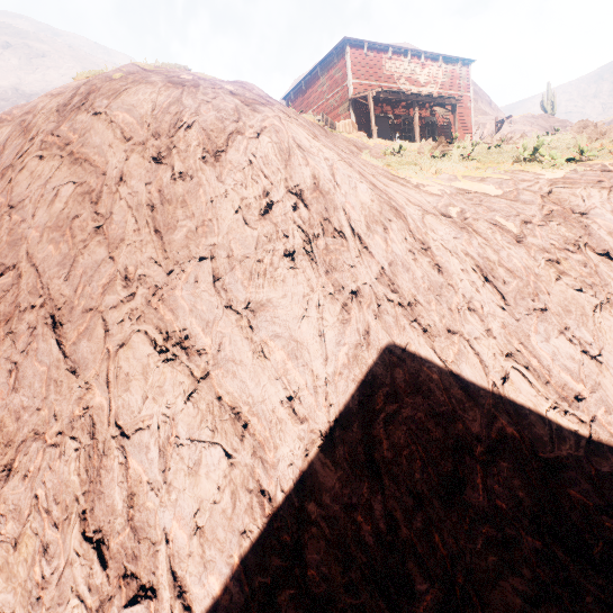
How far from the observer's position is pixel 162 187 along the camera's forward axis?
481cm

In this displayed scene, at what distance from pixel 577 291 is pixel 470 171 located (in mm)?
3621

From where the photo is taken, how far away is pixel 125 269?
437 cm

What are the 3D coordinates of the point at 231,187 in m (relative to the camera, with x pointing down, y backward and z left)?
(-1.61, -4.73, 1.01)

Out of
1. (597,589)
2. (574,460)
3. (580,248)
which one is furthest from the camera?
(580,248)

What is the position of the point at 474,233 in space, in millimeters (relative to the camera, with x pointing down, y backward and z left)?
(-1114, -5397, -2520)

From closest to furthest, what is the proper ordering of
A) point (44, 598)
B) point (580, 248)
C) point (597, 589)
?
point (44, 598) → point (597, 589) → point (580, 248)

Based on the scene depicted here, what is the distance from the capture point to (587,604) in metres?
3.23

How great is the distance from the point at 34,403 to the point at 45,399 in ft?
0.36

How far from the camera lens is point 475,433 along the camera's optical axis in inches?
155

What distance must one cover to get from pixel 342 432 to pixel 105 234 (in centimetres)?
381

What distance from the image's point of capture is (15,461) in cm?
348

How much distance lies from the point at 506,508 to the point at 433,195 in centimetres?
473

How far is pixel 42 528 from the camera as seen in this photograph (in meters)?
3.24

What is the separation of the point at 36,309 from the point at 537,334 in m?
6.11

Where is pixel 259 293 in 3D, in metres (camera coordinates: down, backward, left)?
(-0.17, -4.30, 0.57)

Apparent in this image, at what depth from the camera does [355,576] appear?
10.6 feet

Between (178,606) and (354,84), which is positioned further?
(354,84)

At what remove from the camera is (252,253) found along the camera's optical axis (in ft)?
14.6

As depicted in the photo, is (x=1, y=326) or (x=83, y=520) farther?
(x=1, y=326)

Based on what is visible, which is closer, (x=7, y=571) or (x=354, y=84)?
(x=7, y=571)

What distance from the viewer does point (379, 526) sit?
3409 mm

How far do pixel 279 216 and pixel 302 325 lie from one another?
1483mm
